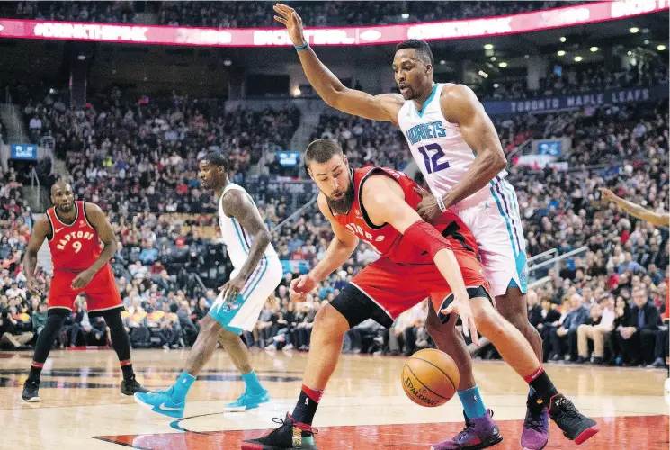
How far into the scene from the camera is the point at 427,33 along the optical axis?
90.8 ft

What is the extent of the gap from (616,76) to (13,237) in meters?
18.5

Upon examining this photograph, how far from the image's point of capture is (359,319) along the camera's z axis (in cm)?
441

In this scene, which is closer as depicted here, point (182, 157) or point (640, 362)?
point (640, 362)

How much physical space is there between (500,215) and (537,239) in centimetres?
1497

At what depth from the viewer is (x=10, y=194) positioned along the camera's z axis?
75.8ft

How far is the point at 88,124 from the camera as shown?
28.1 m

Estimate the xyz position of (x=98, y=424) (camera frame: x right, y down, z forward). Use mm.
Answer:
(-1486, 1252, 5391)

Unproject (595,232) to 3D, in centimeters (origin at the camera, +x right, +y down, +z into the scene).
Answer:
(548, 16, 1803)

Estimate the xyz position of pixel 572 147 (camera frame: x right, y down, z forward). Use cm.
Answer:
(698, -229, 2523)

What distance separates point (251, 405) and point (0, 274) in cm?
1188

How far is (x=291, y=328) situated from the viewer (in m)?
17.2

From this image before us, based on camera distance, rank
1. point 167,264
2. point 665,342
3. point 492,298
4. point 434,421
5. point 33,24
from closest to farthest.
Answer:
point 492,298, point 434,421, point 665,342, point 167,264, point 33,24

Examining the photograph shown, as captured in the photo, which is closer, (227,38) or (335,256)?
(335,256)

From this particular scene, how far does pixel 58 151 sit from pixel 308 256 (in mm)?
10436

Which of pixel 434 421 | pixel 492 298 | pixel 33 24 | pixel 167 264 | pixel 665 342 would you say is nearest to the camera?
pixel 492 298

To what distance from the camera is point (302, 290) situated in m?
4.65

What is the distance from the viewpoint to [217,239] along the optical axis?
21.2m

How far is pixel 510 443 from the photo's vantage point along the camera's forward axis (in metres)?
4.74

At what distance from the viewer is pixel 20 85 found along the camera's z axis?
30422 mm

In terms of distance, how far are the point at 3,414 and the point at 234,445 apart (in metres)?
2.20

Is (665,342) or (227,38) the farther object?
(227,38)

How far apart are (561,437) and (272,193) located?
20.2m
